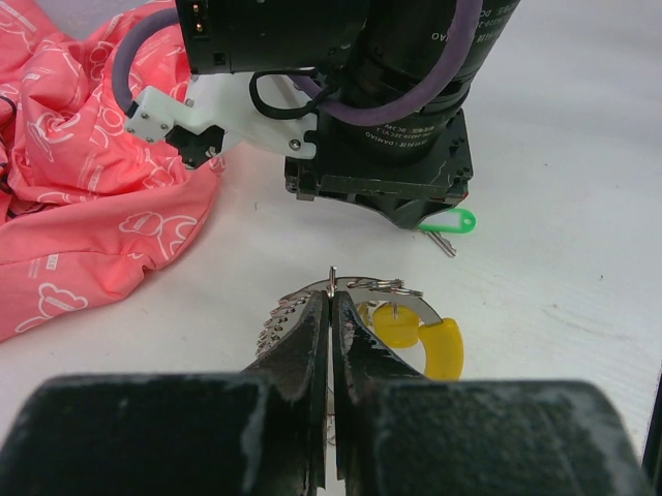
To focus on the yellow key at pixel (434, 347) instead of the green key at pixel (448, 220), should a photographer set the lens farther or nearer? nearer
From the camera's view, if the gripper moved a little rightward, would the space between it and the green key at pixel (448, 220) get larger or smaller? smaller
Towing the green key at pixel (448, 220) and the yellow key at pixel (434, 347) away from the lens together, is the yellow key at pixel (434, 347) the trailing one? yes
If the photo were rotated 180 degrees, which side would the green key at pixel (448, 220) end up on, right or left? left
With x increasing rightward, is the step dx from the yellow key at pixel (434, 347) to the image centre positive? no
Turning the photo 90 degrees so its right edge becomes the bottom, would the yellow key at pixel (434, 347) be below or above the gripper? below
